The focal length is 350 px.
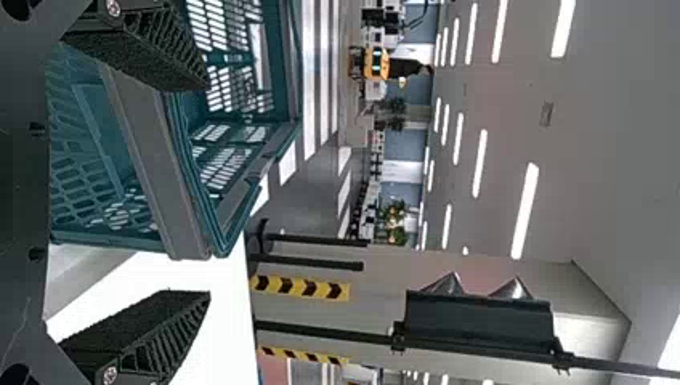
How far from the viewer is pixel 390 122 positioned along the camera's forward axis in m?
13.368

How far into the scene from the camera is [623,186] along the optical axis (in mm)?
2454

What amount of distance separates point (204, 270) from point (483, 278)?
2.673 meters

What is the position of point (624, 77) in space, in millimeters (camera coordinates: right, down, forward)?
(2084, -830, 2523)

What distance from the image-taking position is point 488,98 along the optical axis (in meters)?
6.138

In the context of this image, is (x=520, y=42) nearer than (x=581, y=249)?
No

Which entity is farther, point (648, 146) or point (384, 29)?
point (384, 29)

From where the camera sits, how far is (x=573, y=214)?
10.120 ft

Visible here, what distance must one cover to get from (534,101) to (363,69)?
138.23 inches

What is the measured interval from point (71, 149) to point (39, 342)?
0.585ft

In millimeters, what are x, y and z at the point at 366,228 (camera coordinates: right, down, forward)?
(743, 1063, 9820)

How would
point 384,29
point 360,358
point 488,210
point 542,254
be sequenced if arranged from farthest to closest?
point 384,29 → point 488,210 → point 542,254 → point 360,358

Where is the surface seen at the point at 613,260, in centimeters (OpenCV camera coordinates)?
(198.6, 50.8, 250.2)

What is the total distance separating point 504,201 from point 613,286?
2525mm

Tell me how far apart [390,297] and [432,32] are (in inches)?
477.99

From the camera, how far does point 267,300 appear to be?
2725 millimetres

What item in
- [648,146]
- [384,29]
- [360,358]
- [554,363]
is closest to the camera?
[554,363]

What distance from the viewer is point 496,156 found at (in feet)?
17.809

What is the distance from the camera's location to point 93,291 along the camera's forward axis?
312 millimetres

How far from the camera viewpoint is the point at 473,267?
2.949m

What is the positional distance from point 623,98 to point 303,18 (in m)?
2.946

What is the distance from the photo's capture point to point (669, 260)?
2.027 m

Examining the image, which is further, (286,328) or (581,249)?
(581,249)
